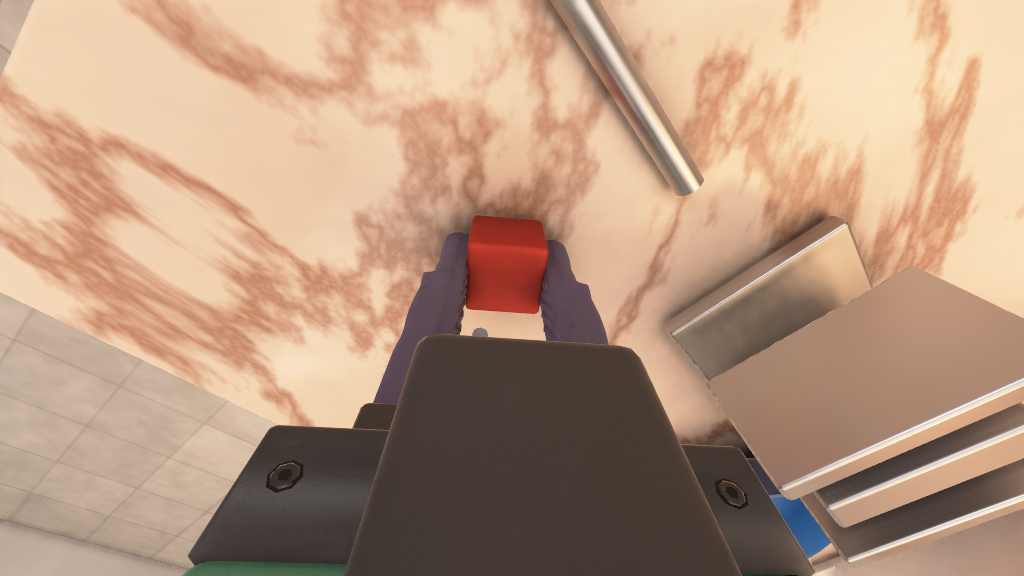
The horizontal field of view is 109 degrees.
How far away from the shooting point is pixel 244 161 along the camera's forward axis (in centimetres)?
14.1

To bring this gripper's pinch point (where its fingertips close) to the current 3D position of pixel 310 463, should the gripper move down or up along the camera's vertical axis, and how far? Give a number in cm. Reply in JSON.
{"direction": "down", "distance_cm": 4.2}

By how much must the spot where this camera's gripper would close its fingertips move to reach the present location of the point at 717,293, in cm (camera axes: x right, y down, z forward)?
(10.5, 1.8, 1.6)

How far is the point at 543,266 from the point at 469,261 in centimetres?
2.8

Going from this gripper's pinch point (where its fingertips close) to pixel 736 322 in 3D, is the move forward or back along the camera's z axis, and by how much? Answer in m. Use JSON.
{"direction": "forward", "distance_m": 0.019}

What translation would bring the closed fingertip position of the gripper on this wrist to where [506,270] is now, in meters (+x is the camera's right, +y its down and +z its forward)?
(0.001, 0.009, -0.028)

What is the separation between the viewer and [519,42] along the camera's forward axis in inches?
5.02

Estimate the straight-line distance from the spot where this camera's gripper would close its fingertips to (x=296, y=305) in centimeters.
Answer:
10.2

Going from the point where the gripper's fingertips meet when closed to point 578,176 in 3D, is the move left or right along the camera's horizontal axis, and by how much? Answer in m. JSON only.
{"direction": "right", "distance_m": 0.031}

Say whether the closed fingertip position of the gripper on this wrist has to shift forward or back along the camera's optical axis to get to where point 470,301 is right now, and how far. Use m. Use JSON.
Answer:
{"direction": "back", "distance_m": 0.021}

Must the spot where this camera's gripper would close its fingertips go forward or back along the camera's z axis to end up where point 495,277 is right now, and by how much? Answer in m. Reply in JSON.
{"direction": "back", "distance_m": 0.027}

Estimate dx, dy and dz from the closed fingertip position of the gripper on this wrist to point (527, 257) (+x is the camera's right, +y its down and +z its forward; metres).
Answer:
(0.009, 0.004, -0.031)

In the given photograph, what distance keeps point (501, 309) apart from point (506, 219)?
0.126 ft

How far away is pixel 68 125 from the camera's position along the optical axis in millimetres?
130

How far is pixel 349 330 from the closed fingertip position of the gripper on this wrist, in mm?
88

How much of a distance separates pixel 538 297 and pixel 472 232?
0.036 meters

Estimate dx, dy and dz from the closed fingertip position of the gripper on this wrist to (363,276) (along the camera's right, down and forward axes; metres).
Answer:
(-0.065, 0.010, 0.002)

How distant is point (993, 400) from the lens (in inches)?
4.31

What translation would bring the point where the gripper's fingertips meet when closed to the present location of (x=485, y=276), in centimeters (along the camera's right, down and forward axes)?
(-0.7, 1.1, -2.7)

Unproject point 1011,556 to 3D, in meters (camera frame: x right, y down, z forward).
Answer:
(0.419, 0.225, 0.311)
